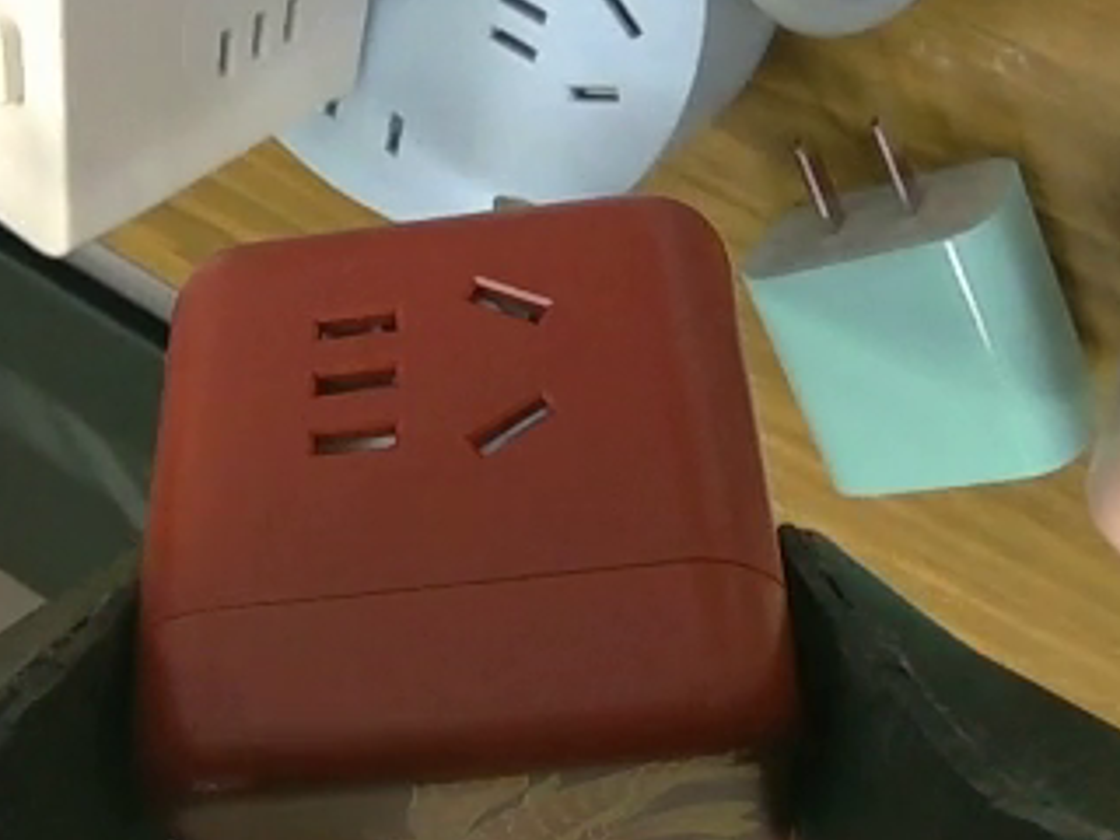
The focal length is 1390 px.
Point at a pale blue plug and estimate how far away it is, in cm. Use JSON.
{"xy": [904, 295], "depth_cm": 20.2}
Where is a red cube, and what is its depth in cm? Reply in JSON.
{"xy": [470, 652], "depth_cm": 11.1}
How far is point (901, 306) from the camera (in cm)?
20.3
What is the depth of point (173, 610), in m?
0.116
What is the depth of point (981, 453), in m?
0.210
